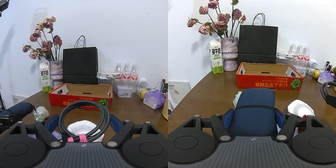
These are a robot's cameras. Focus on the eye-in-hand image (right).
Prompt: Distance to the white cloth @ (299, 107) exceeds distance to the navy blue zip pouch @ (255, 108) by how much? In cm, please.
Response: 16.4cm

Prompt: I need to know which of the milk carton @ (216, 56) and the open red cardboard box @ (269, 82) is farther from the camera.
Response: the milk carton

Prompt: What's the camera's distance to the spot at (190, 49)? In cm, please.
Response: 72.0cm

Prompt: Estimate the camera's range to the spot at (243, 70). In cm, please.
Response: 60.3cm

